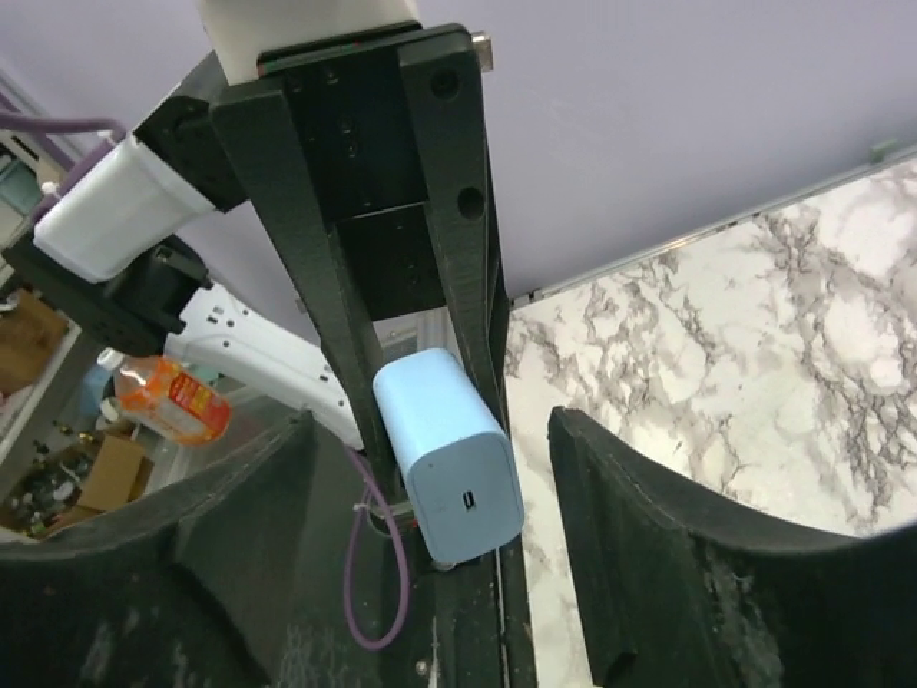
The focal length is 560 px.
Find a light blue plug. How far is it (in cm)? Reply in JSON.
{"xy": [453, 450], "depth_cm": 13.0}
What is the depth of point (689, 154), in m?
0.665
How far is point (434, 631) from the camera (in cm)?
52.7
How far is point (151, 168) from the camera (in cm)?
29.2
